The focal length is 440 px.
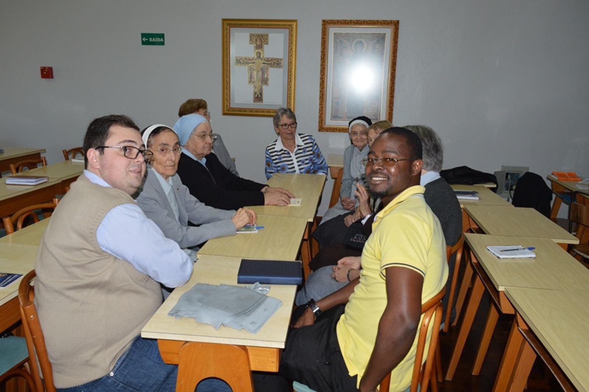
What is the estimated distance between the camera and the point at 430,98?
516 cm

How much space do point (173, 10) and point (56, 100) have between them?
196 centimetres

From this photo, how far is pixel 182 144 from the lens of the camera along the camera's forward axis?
9.80ft

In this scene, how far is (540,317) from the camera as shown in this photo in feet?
5.40

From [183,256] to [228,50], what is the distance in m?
4.15

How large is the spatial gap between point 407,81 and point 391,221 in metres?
4.16

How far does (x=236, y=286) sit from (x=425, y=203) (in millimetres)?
762

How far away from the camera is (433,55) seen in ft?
16.6

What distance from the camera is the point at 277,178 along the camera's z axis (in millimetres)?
3906

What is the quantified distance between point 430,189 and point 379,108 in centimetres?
319

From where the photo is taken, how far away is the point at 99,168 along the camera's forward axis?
5.14 feet

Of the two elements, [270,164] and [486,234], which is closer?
[486,234]

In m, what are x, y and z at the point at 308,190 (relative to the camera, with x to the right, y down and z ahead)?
(0.11, -0.04, 3.47)

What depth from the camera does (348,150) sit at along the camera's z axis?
13.5 feet

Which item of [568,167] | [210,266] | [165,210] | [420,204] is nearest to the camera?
[420,204]

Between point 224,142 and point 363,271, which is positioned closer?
point 363,271

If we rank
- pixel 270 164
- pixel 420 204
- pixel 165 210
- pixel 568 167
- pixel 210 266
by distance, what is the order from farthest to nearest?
pixel 568 167 → pixel 270 164 → pixel 165 210 → pixel 210 266 → pixel 420 204

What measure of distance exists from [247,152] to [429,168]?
361 cm

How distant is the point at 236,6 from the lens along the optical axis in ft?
17.1

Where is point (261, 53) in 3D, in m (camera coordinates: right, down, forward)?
(-0.40, -1.71, 5.24)

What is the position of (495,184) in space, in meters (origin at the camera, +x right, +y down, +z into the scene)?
(1.90, -0.11, 4.13)

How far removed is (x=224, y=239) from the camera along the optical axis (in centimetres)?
228
